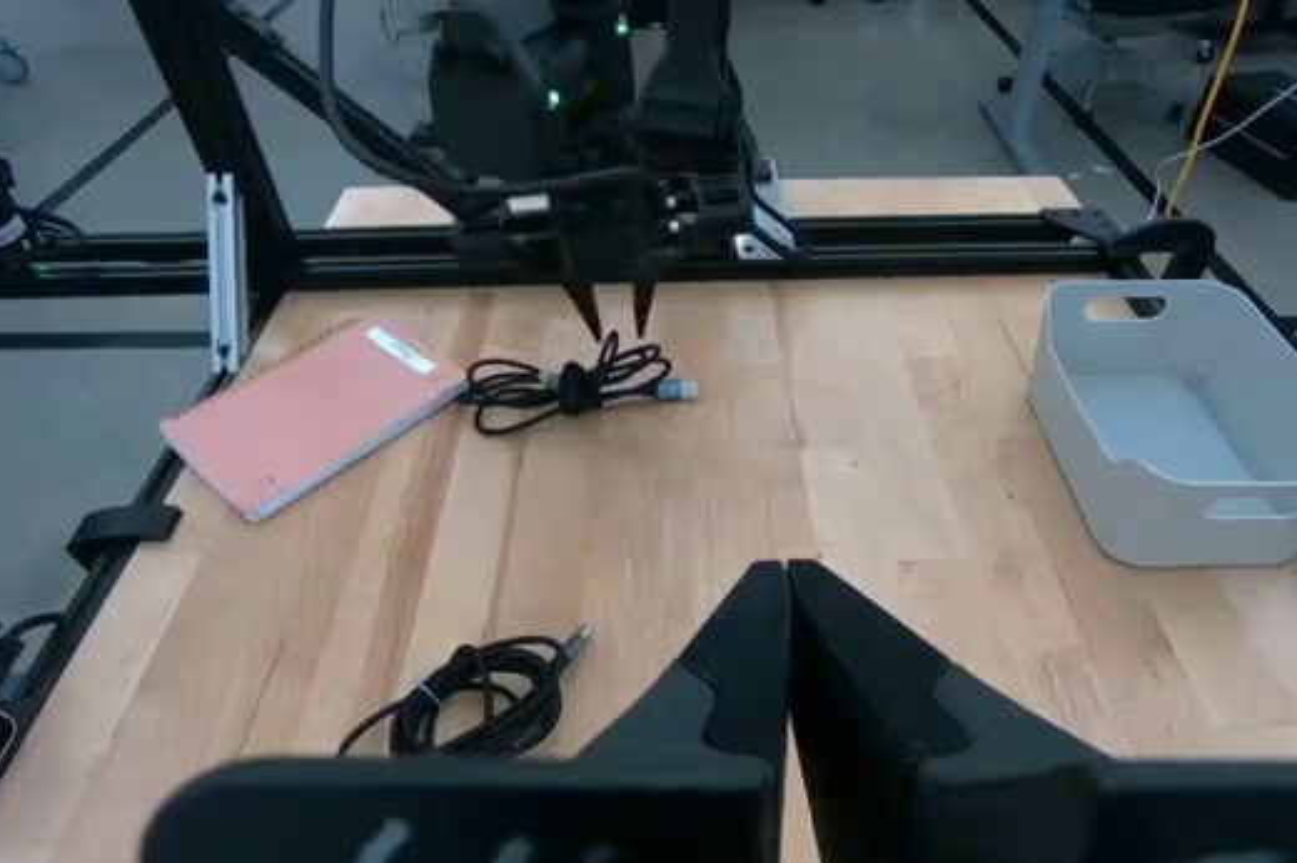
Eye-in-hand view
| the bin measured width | 0.215 m |
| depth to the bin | 0.556 m |
